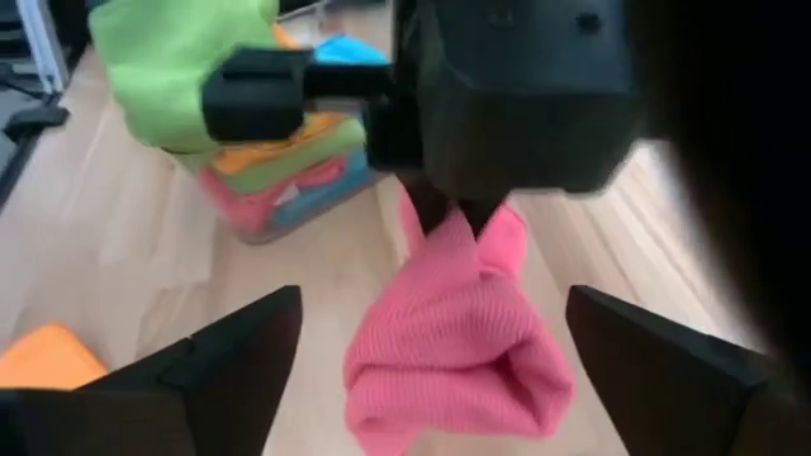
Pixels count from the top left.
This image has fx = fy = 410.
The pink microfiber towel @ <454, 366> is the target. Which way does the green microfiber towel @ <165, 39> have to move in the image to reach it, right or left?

right

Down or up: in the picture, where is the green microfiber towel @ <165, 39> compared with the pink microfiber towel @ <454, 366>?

up

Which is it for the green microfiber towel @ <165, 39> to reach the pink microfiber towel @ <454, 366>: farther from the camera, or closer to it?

closer

